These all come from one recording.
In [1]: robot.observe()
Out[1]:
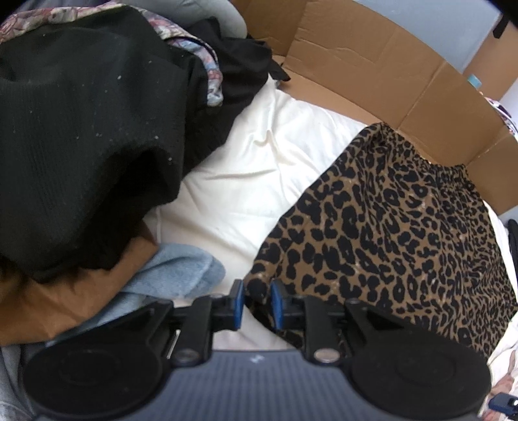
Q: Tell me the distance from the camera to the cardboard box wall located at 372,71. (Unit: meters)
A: 0.369 metres.
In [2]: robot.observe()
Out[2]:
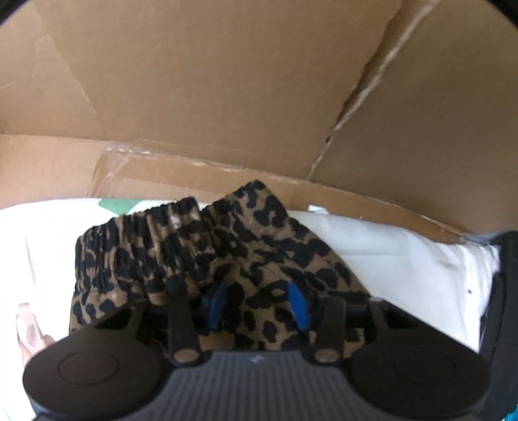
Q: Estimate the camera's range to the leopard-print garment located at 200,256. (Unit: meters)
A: 0.136 metres.
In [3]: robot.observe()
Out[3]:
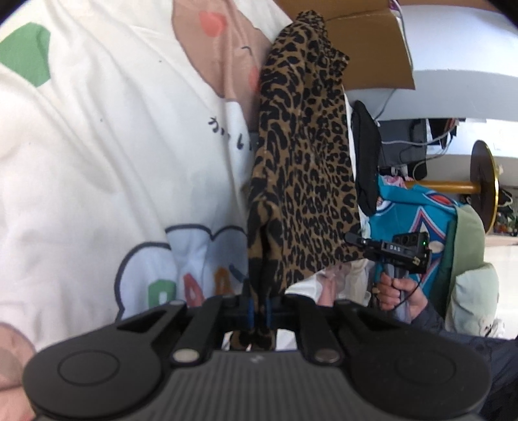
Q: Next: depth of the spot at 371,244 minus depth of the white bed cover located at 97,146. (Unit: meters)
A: 0.338 metres.
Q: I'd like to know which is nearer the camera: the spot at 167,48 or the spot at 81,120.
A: The spot at 81,120.
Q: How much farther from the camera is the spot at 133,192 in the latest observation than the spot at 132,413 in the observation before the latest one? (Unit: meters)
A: 0.098 metres.
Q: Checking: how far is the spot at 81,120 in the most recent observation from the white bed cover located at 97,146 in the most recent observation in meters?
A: 0.020 metres.
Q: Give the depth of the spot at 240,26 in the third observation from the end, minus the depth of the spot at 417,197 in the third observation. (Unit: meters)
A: -0.346 metres.
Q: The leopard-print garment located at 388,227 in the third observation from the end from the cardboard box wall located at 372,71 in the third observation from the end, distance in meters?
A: 0.347 metres.
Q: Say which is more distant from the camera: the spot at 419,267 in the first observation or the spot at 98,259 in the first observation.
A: The spot at 419,267 in the first observation.
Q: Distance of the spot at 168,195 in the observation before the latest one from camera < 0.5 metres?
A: Yes.
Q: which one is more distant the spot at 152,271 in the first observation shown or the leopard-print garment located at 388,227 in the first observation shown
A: The leopard-print garment located at 388,227 in the first observation shown.
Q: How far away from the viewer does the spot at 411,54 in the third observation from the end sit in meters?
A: 0.303 metres.
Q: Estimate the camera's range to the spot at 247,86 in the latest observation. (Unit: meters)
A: 0.219 metres.
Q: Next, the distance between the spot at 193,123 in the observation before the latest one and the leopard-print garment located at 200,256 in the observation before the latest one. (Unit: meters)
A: 0.101 metres.
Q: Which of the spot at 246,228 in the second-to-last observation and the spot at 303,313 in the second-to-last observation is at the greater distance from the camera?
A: The spot at 246,228 in the second-to-last observation.
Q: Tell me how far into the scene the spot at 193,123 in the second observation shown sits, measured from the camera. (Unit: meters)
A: 0.167 metres.
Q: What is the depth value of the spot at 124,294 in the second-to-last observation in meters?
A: 0.113 metres.
